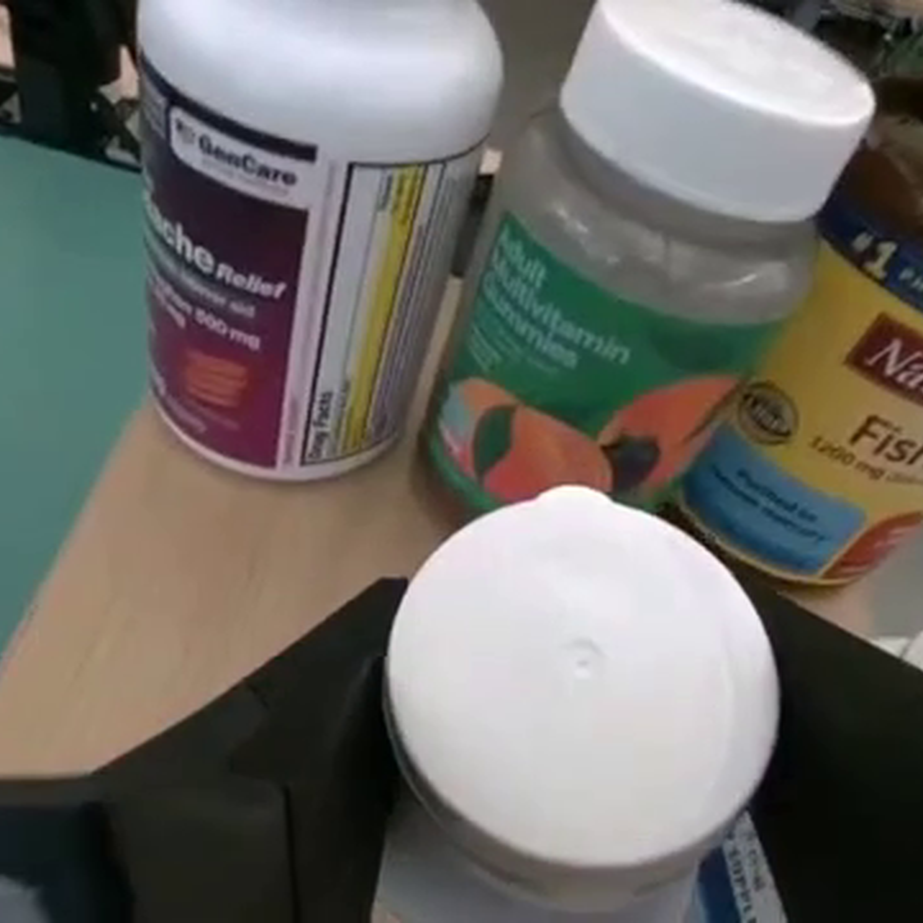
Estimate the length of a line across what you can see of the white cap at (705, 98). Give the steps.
Actual size ≈ 4.6 cm
Endpoints: (583, 43), (844, 162)
Size in the image = √((844 - 583)² + (162 - 43)²) = 287 px
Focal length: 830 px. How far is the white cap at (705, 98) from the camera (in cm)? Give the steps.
Distance from the camera = focal length · actual size / size in the image = 830 · 4.6 / 287 = 13.3 cm
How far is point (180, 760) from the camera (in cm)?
6.0
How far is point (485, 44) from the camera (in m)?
0.15
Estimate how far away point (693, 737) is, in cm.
7.6
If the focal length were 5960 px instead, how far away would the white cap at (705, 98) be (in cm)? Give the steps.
Distance from the camera = focal length · actual size / size in the image = 5960 · 4.6 / 287 = 95.5 cm
